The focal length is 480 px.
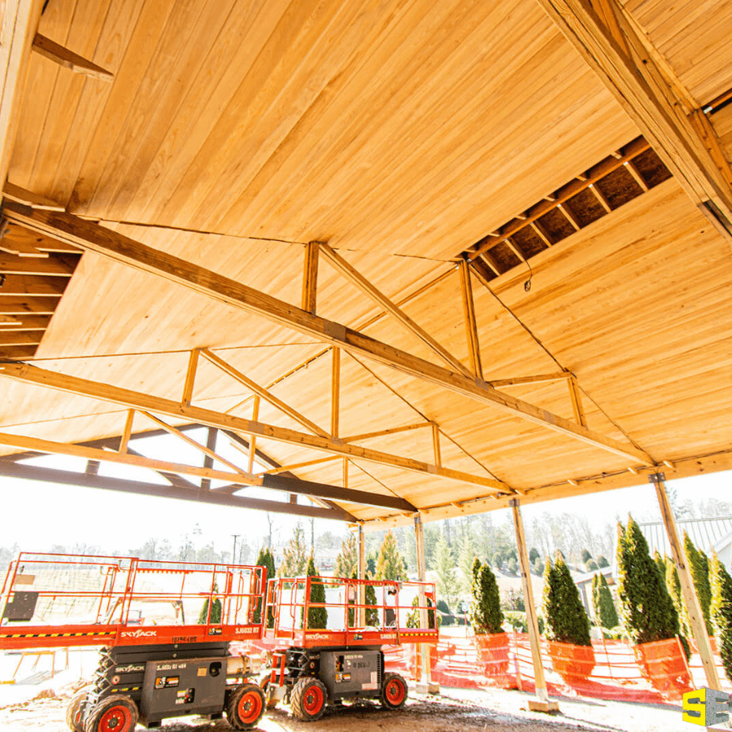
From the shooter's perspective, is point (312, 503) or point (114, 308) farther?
point (312, 503)

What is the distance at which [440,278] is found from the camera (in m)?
7.28

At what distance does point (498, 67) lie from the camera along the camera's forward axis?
150 inches

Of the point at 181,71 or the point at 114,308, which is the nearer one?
the point at 181,71

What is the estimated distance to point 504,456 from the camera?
34.1ft

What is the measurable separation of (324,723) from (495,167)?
8496mm

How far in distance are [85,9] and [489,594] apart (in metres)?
13.9

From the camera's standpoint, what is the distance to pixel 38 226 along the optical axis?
312 centimetres

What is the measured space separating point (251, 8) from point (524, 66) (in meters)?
2.29

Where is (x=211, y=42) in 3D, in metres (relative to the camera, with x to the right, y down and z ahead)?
(-0.89, -1.87, 2.78)

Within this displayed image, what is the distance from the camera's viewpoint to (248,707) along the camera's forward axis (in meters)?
7.19

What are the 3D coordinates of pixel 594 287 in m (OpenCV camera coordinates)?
(3.25, -1.12, 6.84)

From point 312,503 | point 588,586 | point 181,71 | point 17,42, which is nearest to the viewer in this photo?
point 17,42

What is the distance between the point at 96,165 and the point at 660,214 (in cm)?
608

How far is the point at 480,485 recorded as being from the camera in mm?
10648

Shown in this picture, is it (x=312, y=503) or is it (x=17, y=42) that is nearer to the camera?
(x=17, y=42)

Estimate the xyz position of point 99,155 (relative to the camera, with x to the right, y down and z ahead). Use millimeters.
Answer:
(-1742, -1375, 3143)

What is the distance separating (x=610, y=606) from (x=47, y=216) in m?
27.3

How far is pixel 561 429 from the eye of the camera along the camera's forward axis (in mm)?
6957

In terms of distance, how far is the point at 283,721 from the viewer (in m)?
7.80

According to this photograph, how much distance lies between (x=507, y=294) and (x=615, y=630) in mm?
21019

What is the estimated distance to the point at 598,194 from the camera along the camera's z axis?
5863mm

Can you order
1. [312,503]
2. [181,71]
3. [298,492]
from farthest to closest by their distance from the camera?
[312,503]
[298,492]
[181,71]
